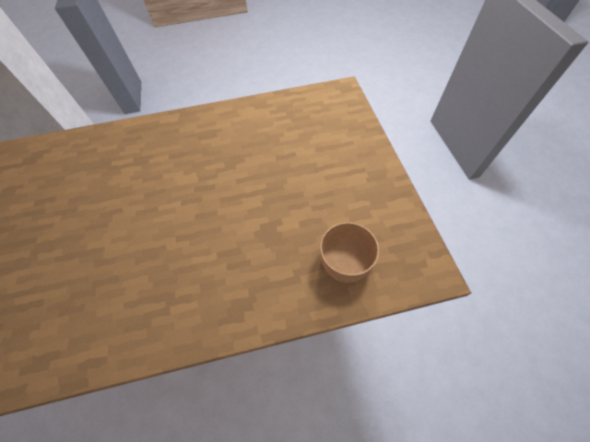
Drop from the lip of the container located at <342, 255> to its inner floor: 2.8 inches
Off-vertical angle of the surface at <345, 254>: 90 deg
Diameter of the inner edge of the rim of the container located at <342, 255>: 5.1 inches
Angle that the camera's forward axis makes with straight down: 30 deg
